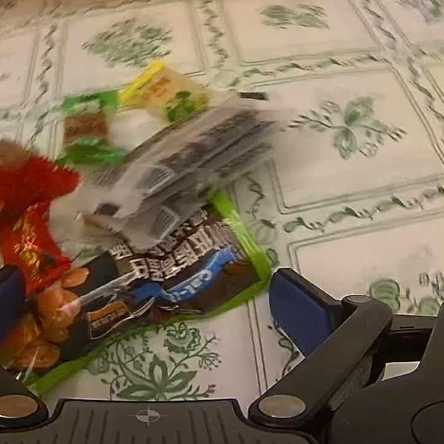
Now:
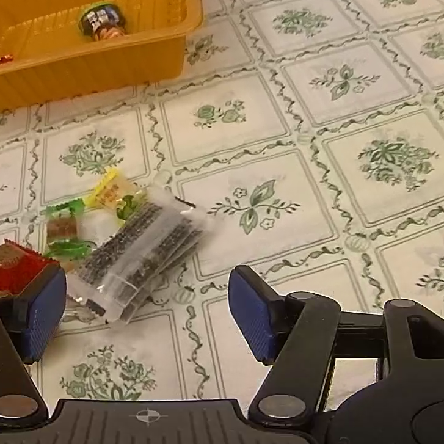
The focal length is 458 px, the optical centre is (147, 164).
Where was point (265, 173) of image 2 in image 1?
[359, 88]
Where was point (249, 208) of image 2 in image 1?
[344, 127]
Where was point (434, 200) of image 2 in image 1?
out of view
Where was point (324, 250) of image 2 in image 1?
[440, 191]
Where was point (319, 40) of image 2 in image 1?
out of view
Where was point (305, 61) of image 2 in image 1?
out of view
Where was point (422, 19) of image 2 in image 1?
out of view
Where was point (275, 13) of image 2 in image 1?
out of view
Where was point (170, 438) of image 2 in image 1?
on the gripper
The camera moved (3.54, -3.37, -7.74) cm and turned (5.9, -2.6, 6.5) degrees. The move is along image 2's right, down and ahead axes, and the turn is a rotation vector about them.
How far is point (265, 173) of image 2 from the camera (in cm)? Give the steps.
In image 1: (359, 88)
Lens distortion: too large to triangulate
Depth by eye ≈ 28.2 cm
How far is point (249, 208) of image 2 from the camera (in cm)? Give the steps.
In image 1: (344, 127)
Lens distortion: too large to triangulate
Depth by eye ≈ 26.9 cm
